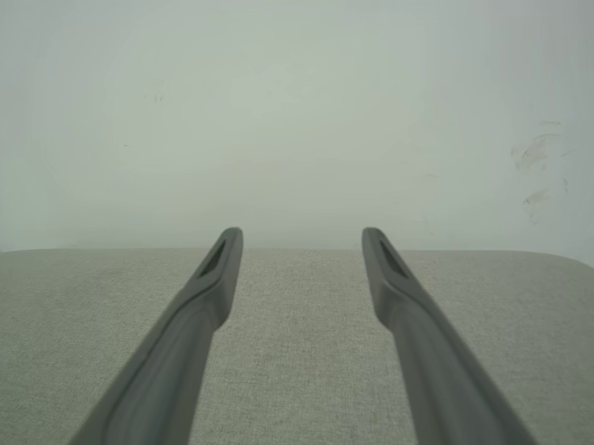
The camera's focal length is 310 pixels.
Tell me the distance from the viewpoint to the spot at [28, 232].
0.811 metres
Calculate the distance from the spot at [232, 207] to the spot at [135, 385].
0.642 metres
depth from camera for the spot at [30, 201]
0.766 metres
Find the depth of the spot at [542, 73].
0.504 metres
